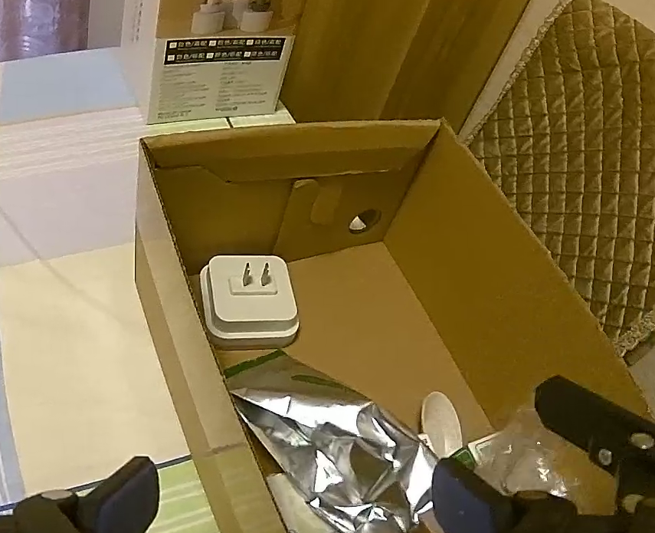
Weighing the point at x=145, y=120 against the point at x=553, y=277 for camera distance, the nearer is the point at x=553, y=277.
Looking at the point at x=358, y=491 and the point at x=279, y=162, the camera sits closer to the point at x=358, y=491.
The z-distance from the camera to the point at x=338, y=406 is 289 millimeters.
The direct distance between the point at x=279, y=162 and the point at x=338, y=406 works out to 155 millimeters.
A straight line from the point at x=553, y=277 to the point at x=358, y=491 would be 172 millimeters long.
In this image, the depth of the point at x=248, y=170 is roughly 348 millimeters.
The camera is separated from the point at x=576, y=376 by 321 millimeters.
